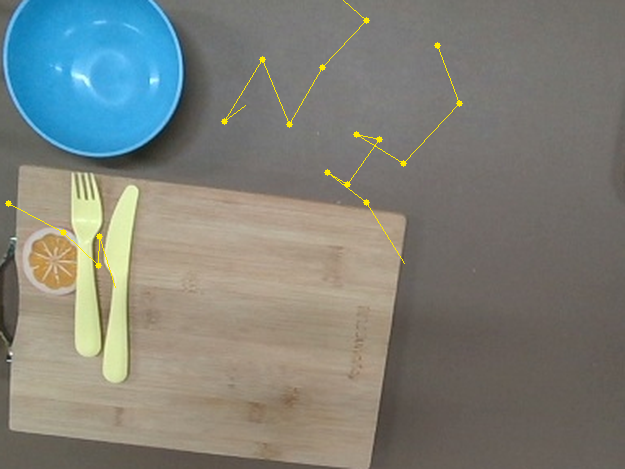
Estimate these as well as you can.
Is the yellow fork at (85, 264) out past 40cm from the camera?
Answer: Yes.
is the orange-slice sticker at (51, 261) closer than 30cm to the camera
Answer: No.
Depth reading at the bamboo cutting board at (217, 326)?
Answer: It's 55.5cm away.
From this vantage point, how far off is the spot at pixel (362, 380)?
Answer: 55.6cm from the camera.
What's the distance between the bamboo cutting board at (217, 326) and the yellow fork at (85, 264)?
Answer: The distance is about 12.2cm.
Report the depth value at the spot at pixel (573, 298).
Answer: It's roughly 55.7cm from the lens.
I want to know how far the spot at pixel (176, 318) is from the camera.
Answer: Roughly 55.5cm.
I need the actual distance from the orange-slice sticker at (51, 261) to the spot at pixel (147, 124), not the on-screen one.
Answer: It comes to 14.5cm.
